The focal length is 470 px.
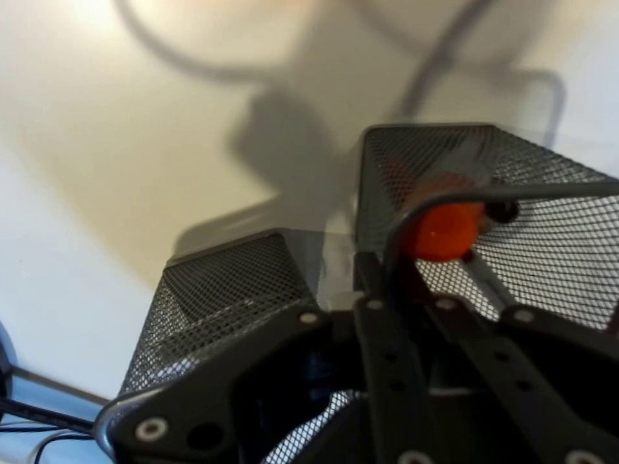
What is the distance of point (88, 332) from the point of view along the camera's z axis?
273 millimetres

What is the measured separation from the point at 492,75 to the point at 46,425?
33.7 cm

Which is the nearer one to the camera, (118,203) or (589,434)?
(589,434)

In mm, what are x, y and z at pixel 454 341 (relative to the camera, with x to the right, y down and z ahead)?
(33, 25, 108)

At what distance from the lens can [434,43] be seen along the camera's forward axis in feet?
0.737

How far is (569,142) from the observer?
10.57 inches

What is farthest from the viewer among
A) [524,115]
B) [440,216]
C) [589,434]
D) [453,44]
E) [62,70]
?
[524,115]

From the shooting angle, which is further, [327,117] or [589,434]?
[327,117]

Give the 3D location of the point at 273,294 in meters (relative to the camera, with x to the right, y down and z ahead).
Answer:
(-0.016, 0.027, 0.207)

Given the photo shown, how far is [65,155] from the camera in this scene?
21.8 centimetres

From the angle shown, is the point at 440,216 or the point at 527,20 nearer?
the point at 440,216

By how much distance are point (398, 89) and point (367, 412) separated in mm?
182

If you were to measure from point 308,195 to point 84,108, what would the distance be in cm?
11.5

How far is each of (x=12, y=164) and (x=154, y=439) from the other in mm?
186

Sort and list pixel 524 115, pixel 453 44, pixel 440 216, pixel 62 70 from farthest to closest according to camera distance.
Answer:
pixel 524 115 > pixel 453 44 > pixel 62 70 > pixel 440 216

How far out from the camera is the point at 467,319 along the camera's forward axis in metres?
0.121

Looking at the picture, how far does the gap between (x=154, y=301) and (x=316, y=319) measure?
131 mm

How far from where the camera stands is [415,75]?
231 mm

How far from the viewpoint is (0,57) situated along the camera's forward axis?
193 millimetres

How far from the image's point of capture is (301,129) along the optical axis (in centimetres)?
23.4

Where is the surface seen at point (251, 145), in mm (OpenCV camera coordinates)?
(-29, -43, 233)

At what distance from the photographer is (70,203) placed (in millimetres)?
231

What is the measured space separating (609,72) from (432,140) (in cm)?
10.9
